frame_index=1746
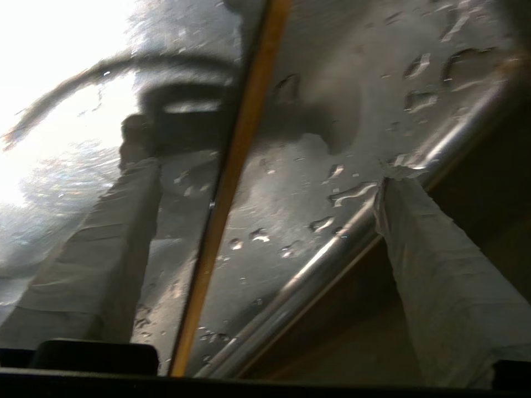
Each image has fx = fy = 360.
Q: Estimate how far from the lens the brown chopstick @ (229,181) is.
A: about 148 mm
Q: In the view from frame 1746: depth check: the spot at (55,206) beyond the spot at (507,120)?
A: nope
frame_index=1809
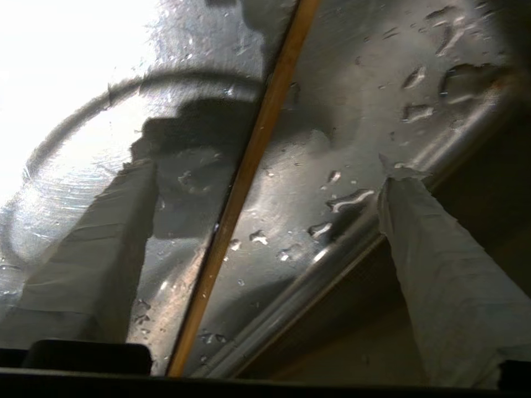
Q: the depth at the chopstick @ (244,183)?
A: about 156 mm
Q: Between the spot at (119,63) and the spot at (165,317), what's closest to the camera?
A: the spot at (119,63)
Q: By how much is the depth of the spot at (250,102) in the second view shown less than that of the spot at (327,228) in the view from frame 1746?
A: 30 mm
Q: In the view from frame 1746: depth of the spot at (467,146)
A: about 165 mm
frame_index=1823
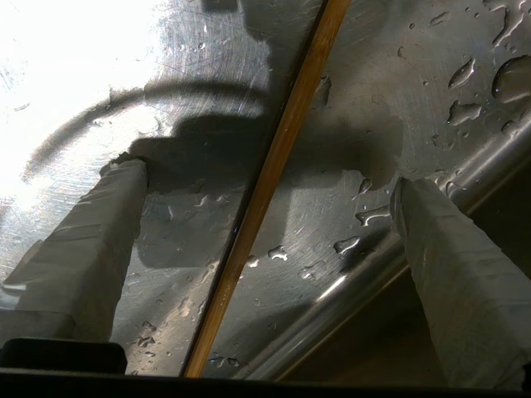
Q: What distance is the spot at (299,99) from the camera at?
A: about 124 mm
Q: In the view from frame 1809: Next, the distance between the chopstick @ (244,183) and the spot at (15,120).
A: about 91 mm
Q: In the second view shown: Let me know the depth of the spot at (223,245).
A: about 167 mm
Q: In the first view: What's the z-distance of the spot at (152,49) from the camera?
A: about 117 mm
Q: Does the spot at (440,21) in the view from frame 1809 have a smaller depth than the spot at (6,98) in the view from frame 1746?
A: nope
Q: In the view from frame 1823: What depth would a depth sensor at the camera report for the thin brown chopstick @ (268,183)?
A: about 136 mm
